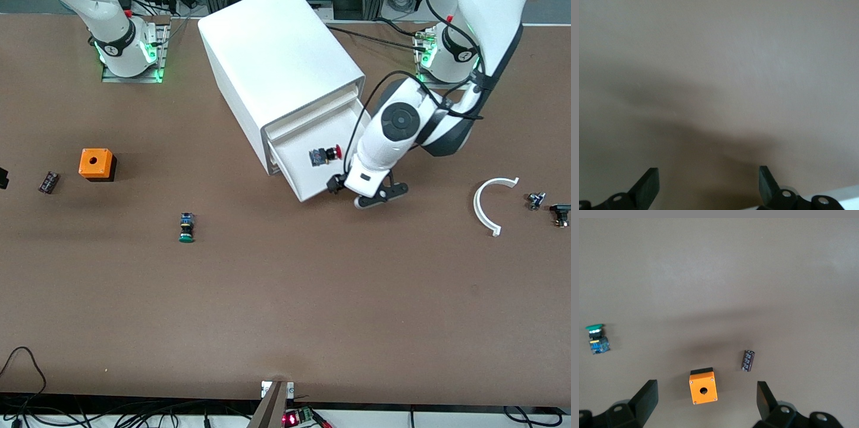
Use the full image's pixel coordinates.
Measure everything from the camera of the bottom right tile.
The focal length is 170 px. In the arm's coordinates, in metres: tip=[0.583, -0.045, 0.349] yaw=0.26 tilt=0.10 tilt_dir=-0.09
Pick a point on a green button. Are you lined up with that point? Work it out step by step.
Green button: pixel (596, 338)
Going straight down, the gripper lands at: (704, 326)
Gap right in the image ≈ -0.293 m
Gap up in the image ≈ -0.023 m
Image right, in the arm's axes = (cos(yaw), sin(yaw)) = (cos(0.26), sin(0.26)) = (0.966, 0.257)
Image up, in the arm's axes = (-sin(yaw), cos(yaw)) = (-0.257, 0.966)
Move = gap right × image right + gap up × image up = -0.293 × (0.966, 0.257) + (-0.023) × (-0.257, 0.966) = (-0.277, -0.098) m
Goal = tip + move = (0.583, -0.045) + (-0.277, -0.098) = (0.306, -0.143) m
Distance to move = √((-0.277)² + (-0.098)²) = 0.294 m
Lined up (within 0.02 m)? 0.294 ≥ 0.02, so no
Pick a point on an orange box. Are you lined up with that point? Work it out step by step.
Orange box: pixel (702, 386)
Going straight down, the gripper lands at: (704, 326)
Gap right in the image ≈ -0.009 m
Gap up in the image ≈ -0.167 m
Image right, in the arm's axes = (cos(yaw), sin(yaw)) = (cos(0.26), sin(0.26)) = (0.966, 0.257)
Image up, in the arm's axes = (-sin(yaw), cos(yaw)) = (-0.257, 0.966)
Move = gap right × image right + gap up × image up = -0.009 × (0.966, 0.257) + (-0.167) × (-0.257, 0.966) = (0.034, -0.164) m
Goal = tip + move = (0.583, -0.045) + (0.034, -0.164) = (0.617, -0.209) m
Distance to move = √(0.034² + (-0.164)²) = 0.167 m
Lined up (within 0.02 m)? 0.167 ≥ 0.02, so no
